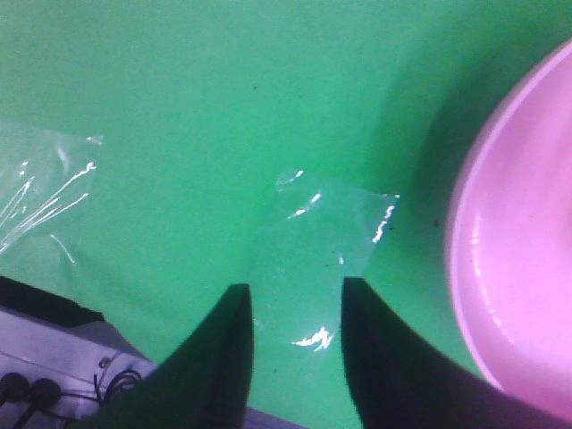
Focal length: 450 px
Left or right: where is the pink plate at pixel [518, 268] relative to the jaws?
right
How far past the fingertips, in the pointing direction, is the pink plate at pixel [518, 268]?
3.9 in
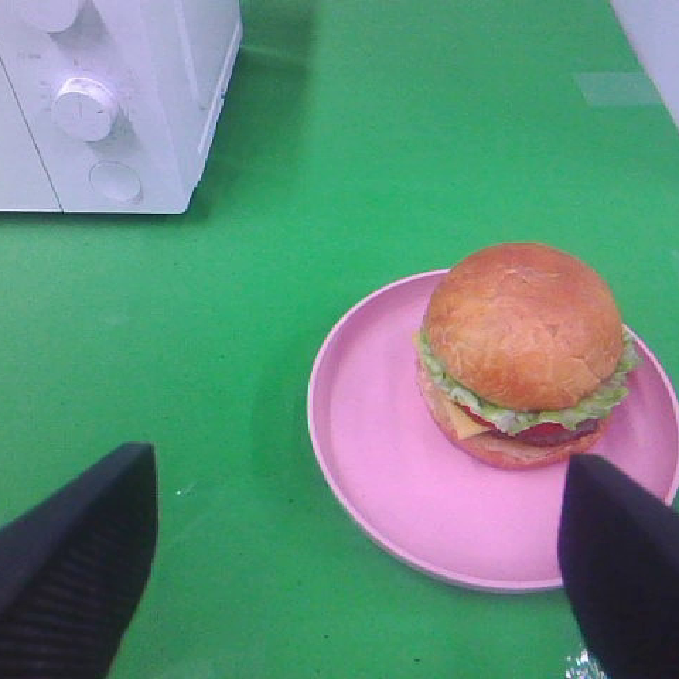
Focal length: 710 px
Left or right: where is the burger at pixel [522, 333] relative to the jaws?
right
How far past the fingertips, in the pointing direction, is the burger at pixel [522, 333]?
8.9 in
